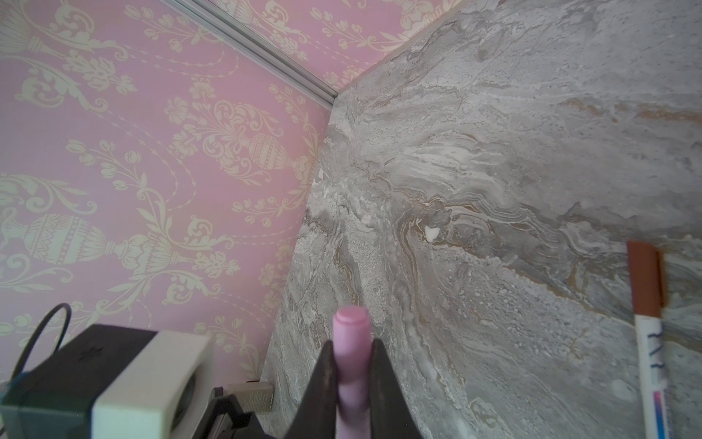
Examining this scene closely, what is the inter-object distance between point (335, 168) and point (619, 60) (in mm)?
425

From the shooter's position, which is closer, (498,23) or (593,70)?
(593,70)

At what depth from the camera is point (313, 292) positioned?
0.472 metres

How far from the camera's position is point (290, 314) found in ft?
1.701

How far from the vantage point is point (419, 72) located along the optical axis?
39.4 cm

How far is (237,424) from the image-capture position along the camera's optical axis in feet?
0.508

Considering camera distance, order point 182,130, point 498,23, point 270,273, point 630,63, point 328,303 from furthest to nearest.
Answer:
1. point 270,273
2. point 182,130
3. point 328,303
4. point 498,23
5. point 630,63

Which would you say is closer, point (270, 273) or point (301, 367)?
point (301, 367)

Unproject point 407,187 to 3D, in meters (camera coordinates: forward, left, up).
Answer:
(0.345, -0.079, 0.036)

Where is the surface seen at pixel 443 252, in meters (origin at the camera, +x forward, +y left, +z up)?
(0.273, -0.103, -0.038)

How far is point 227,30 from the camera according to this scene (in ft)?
1.799

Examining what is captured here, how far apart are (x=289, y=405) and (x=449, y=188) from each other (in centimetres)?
43.0

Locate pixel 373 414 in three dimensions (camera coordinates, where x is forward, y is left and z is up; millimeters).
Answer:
(65, -6, -49)

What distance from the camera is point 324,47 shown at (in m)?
0.553

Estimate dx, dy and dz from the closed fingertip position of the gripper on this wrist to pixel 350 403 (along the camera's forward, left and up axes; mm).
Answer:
(-16, 1, -6)

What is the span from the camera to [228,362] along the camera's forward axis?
1.908ft

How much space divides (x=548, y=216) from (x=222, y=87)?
2.099 feet

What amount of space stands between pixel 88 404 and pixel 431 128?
364mm

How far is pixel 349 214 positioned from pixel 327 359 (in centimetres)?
36.4

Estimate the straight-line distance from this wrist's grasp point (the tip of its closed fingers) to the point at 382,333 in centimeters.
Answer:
23.6

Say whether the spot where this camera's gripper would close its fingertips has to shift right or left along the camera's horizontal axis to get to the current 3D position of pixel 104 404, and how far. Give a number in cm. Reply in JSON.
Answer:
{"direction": "left", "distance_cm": 7.0}

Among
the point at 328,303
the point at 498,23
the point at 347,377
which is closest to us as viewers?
the point at 347,377

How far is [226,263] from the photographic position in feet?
1.888

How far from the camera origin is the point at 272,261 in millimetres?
636

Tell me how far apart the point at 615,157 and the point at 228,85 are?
660 millimetres

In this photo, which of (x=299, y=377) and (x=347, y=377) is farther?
(x=299, y=377)

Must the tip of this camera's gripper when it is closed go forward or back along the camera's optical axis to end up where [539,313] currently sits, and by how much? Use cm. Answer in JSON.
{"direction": "forward", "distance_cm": 9.7}
